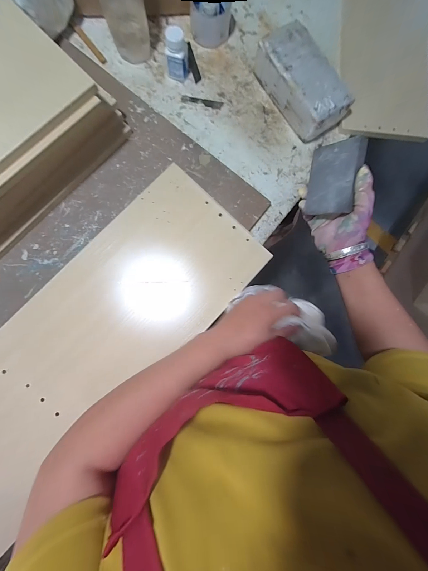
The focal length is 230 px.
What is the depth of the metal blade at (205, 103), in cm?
48.8
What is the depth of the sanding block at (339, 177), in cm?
34.4
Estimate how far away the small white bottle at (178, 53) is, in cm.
45.5
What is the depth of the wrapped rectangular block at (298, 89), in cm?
46.7
